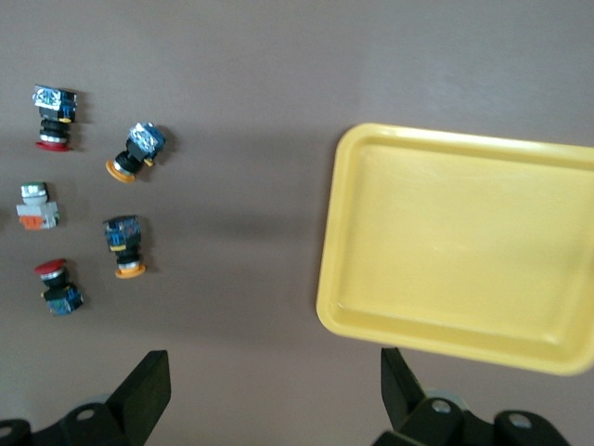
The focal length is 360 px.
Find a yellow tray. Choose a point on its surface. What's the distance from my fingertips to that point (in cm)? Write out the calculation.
Where the fingertips would meet: at (275, 355), depth: about 16.4 cm
Yellow tray: at (458, 245), depth: about 43.2 cm
Forward = object depth - fingertip depth = 43.2 - 16.4 = 26.8 cm
Right of the fingertips: about 20.4 cm
Down from the fingertips: about -3.4 cm
Distance = sqrt(forward^2 + right^2 + down^2) = sqrt(26.8^2 + 20.4^2 + (-3.4)^2) = 33.9 cm
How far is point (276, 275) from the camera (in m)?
0.482
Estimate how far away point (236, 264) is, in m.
0.487
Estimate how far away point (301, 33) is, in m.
0.398
